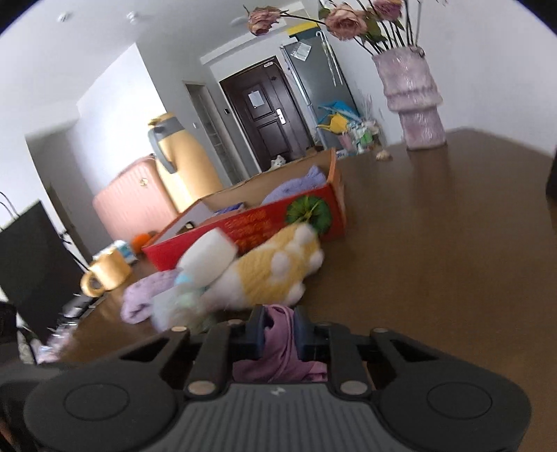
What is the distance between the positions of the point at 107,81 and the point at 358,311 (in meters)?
3.773

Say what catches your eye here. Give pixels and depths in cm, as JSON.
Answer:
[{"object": "purple cloth", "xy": [279, 348], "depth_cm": 13.5}, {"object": "yellow mug", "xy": [104, 271], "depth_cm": 52.7}]

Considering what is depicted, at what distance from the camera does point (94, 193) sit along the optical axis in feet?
10.255

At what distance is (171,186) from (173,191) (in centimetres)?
1.4

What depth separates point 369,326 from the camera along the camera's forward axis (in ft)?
0.607

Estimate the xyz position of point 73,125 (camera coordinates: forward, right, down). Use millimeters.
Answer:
(2579, -3039, -1832)

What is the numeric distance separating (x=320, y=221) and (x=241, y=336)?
227 millimetres

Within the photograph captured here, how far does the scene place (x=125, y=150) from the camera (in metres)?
2.733

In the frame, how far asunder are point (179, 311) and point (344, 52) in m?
2.555

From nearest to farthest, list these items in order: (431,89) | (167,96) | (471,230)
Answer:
(471,230) < (431,89) < (167,96)

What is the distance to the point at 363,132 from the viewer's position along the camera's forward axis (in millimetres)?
1796

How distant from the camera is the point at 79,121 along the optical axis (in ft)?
8.355

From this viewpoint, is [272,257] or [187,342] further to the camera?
[272,257]

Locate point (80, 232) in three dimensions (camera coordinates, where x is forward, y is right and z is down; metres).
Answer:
(3.555, -3.464, -0.295)

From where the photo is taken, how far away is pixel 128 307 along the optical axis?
0.326 meters

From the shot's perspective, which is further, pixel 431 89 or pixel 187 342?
pixel 431 89

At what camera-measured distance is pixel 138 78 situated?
2.232m

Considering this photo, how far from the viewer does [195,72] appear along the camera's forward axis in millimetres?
3370
